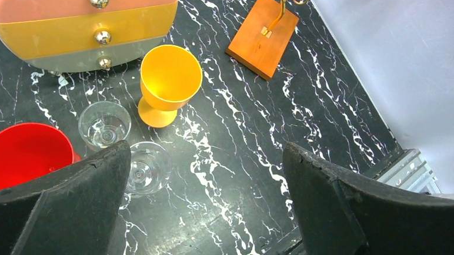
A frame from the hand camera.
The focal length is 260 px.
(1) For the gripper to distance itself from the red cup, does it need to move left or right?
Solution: right
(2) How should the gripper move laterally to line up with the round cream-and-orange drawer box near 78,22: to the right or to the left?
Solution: left
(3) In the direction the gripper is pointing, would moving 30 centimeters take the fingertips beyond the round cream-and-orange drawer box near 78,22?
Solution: Yes.
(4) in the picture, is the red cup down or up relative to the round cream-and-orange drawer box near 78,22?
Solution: down
